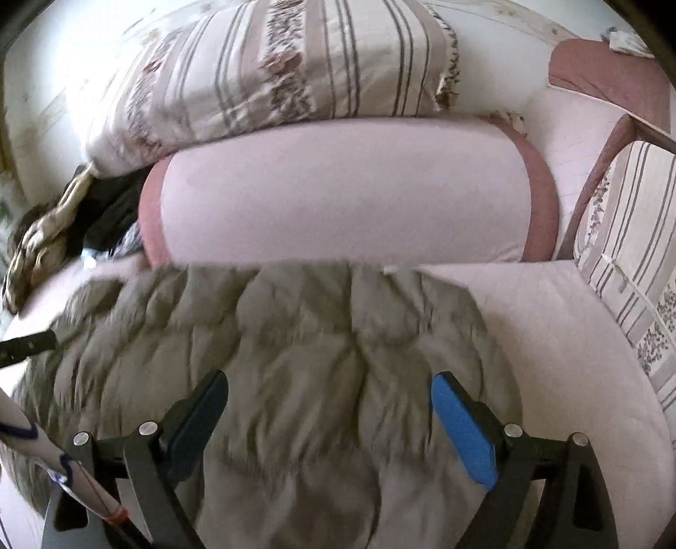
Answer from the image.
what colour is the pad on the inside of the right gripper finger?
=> it's blue.
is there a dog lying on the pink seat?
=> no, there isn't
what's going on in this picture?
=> a gripper's fingers are held over a puffy quilted grey-green cover on a pale pink sofa or bed, with striped floral cushions around it.
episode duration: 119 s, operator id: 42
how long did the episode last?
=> 119 s
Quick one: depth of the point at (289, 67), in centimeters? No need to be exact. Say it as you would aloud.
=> thirty-one centimetres
